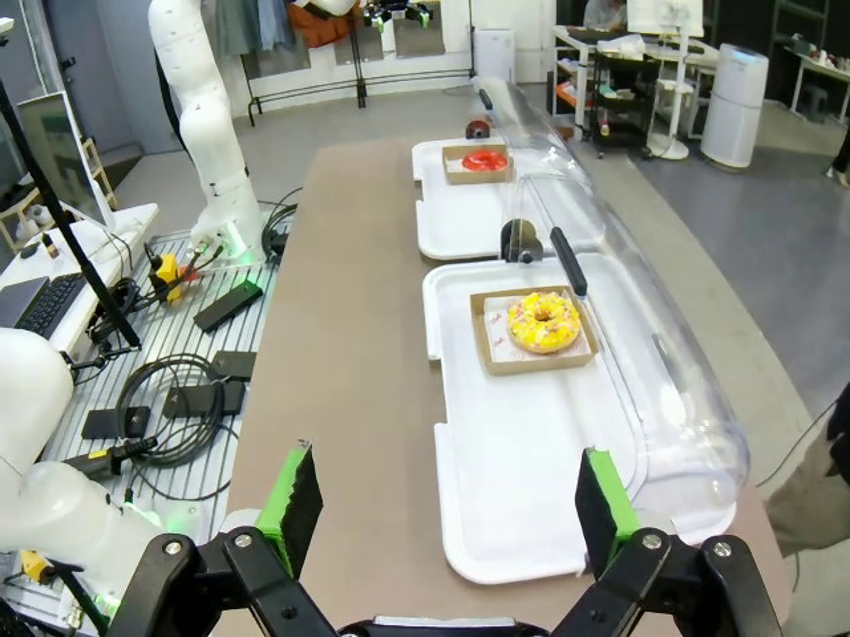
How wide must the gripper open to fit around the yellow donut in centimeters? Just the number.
9.1
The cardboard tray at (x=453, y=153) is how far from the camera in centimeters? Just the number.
100.9
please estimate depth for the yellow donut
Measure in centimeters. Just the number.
59.8
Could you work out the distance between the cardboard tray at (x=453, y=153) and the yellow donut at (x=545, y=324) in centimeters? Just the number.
56.7
